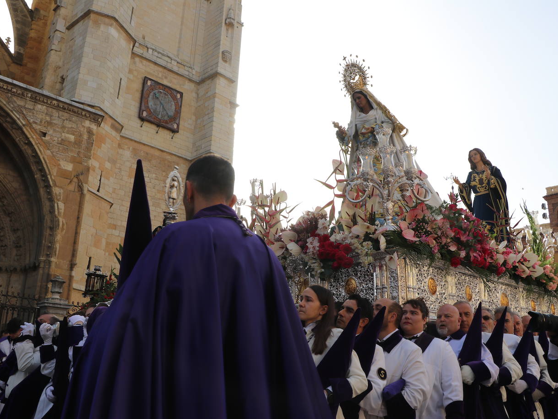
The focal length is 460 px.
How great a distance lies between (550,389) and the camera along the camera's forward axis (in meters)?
5.39

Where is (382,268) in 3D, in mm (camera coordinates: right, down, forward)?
(1256, 717, 5563)

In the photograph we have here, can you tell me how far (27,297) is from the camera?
44.4ft

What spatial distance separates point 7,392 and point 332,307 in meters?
4.69

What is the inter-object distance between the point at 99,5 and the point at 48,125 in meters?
5.92

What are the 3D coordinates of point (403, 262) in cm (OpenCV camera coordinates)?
(151, 64, 557)

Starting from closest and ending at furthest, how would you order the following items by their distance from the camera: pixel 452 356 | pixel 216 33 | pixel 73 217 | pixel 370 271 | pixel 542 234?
pixel 452 356 < pixel 370 271 < pixel 542 234 < pixel 73 217 < pixel 216 33

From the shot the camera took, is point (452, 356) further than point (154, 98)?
No

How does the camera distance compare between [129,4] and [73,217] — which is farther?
[129,4]

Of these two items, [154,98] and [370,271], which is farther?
[154,98]

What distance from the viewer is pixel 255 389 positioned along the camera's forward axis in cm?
165

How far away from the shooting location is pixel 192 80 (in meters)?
22.0

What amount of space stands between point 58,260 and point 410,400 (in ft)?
43.0

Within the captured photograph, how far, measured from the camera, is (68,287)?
46.2ft

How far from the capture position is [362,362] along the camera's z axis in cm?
355

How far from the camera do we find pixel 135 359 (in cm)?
153

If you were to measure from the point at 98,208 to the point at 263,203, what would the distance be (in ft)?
37.0

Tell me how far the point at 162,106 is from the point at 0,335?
38.1 ft

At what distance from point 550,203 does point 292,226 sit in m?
41.9

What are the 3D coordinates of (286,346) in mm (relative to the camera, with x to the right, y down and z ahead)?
(29, 530, 1797)

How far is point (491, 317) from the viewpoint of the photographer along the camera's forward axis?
555 centimetres

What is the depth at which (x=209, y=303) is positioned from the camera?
1.69 m

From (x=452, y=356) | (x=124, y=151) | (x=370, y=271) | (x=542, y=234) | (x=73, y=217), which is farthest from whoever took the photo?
(x=124, y=151)
